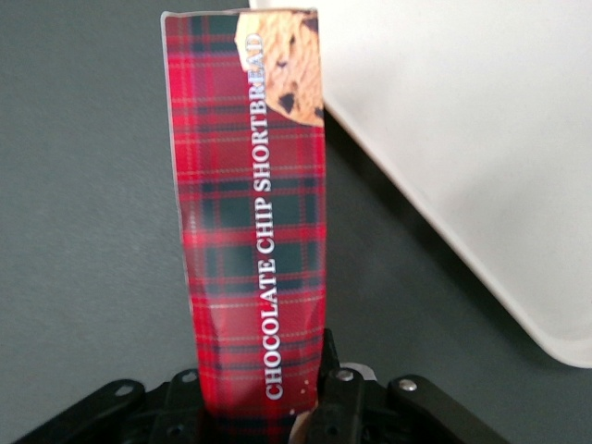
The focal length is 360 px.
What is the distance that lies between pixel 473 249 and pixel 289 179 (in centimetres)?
12.4

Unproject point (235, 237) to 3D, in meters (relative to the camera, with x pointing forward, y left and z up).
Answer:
(0.093, 0.016, -0.003)

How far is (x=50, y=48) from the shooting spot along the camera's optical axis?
0.169 metres

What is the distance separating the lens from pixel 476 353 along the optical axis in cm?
18.6

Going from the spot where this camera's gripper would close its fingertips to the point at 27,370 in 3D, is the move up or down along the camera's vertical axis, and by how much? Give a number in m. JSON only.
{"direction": "down", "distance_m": 0.020}

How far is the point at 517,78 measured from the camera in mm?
173

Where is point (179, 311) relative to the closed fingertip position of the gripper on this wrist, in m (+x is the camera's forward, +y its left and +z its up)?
(0.017, 0.048, 0.010)

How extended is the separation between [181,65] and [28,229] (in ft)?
0.465

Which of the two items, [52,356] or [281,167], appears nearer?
[281,167]

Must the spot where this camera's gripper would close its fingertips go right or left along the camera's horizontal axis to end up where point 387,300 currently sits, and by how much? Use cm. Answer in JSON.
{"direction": "right", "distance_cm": 5.7}

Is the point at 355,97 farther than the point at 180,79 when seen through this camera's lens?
Yes

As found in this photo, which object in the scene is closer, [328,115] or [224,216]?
[224,216]

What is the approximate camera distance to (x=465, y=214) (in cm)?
17.7

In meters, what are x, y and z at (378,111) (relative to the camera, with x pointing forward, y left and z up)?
(0.171, -0.038, 0.055)

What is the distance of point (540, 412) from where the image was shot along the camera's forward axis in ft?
0.623

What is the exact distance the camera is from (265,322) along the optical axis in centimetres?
9.4

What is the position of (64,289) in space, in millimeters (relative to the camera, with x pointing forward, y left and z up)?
(178, 117, -32)

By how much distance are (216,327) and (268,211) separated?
0.110 ft

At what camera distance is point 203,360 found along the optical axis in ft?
0.316

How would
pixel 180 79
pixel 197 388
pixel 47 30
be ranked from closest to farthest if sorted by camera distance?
pixel 180 79 → pixel 197 388 → pixel 47 30

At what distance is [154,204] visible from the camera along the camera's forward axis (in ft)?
0.577

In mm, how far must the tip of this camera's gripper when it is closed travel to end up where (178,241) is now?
67

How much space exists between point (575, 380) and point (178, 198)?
220 millimetres

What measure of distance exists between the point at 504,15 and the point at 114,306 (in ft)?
0.779

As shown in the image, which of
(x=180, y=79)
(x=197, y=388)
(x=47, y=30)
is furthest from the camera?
(x=47, y=30)

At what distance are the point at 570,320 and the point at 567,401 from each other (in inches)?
1.80

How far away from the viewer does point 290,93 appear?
0.298 ft
